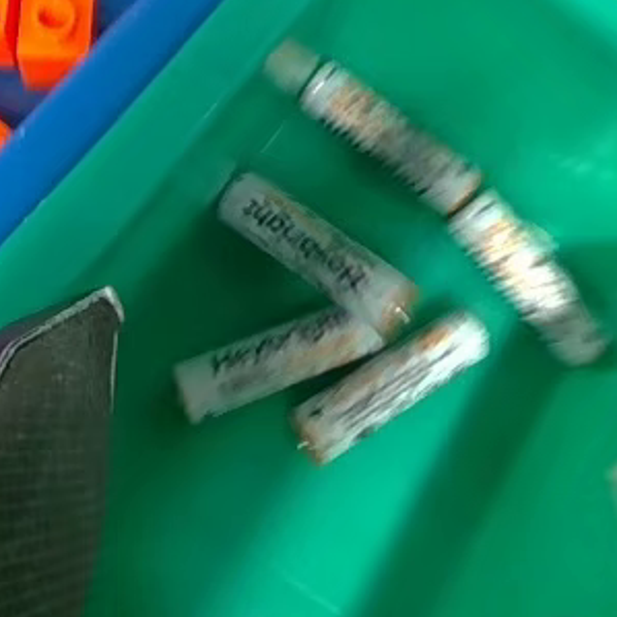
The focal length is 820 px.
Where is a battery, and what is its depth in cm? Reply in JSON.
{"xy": [382, 388], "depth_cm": 19.6}
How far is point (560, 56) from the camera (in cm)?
15.9
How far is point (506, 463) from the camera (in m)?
0.205
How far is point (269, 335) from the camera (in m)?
0.194
